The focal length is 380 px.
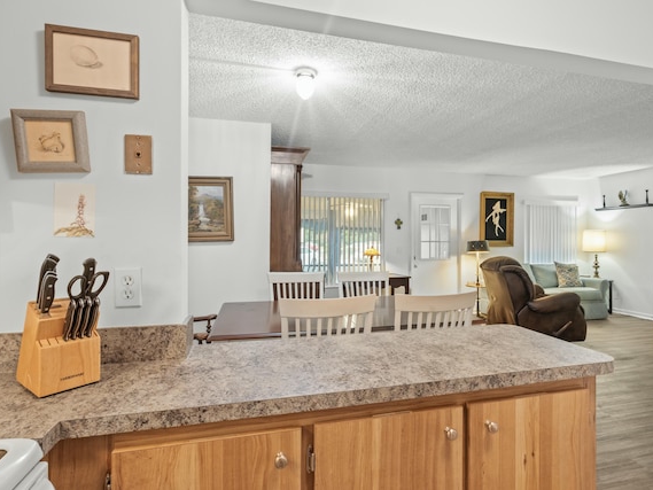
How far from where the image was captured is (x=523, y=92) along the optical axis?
112 inches

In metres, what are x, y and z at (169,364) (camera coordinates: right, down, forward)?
(-0.45, 0.34, 1.10)

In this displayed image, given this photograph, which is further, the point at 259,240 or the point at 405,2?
the point at 259,240

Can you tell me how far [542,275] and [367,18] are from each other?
19.9 feet

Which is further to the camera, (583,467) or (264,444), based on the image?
(583,467)

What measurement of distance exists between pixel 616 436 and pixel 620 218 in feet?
16.9

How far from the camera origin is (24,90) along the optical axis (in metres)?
1.07

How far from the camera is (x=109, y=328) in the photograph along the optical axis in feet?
3.67

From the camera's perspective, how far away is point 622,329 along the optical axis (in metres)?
5.06

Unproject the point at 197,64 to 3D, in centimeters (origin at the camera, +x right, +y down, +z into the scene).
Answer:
(-82, -116, 245)

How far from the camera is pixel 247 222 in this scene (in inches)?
142

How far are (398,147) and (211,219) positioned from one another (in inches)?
94.8

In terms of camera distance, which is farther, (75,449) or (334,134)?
(334,134)

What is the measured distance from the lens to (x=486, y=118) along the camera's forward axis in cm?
347

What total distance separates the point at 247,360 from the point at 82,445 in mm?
431

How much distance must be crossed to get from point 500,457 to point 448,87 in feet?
8.21

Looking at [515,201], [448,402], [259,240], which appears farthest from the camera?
[515,201]

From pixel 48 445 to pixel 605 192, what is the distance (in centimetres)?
803

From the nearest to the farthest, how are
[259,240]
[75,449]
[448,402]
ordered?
[75,449]
[448,402]
[259,240]

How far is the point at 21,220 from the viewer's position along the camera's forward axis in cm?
107

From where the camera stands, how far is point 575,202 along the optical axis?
22.1ft

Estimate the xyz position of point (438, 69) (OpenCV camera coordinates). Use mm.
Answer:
(739, -1150, 2461)

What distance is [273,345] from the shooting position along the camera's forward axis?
1287mm
